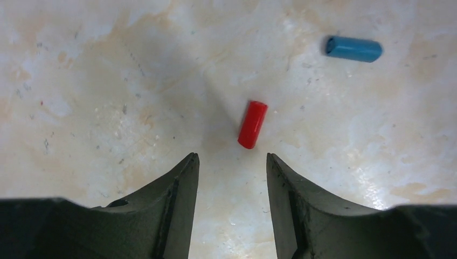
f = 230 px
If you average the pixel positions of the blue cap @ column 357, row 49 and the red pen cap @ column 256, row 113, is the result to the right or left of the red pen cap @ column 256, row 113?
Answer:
Right
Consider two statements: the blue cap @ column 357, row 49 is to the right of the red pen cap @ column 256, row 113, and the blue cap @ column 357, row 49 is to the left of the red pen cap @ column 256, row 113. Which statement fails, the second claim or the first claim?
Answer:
The second claim
